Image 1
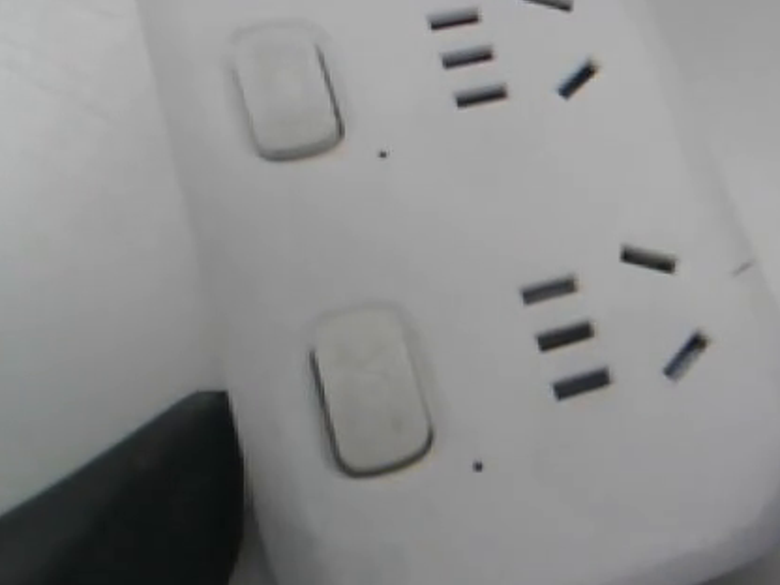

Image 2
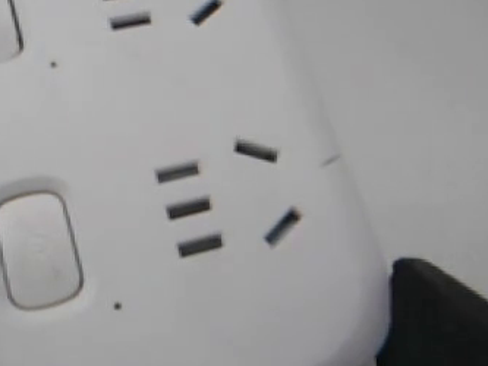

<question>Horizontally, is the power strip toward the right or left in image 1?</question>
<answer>right</answer>
